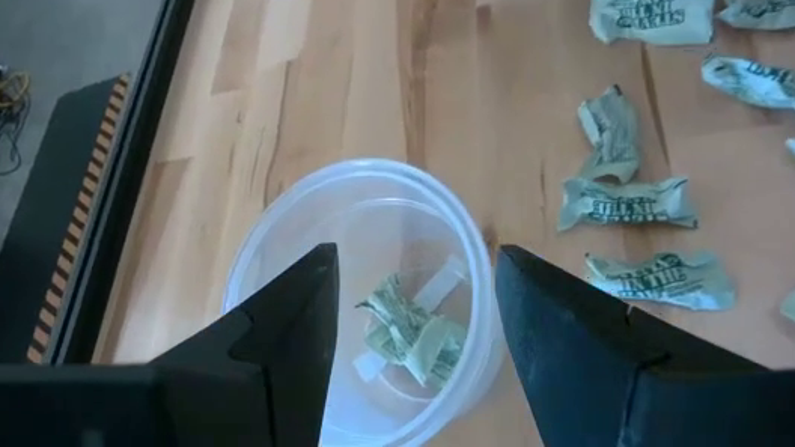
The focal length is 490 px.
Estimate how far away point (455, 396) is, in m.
0.14
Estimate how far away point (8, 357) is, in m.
1.67
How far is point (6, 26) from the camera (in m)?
2.84
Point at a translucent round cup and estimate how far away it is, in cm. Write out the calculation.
Position in the image: (368, 205)
Edge pixels: (290, 187), (459, 415)
Apparent size = sqrt((459 - 290)^2 + (415 - 187)^2) = 284 px
Actual size: about 10.4 cm
Distance from the camera = focal length * actual size / apparent size = 490 * 10.4 / 284 = 17.9 cm
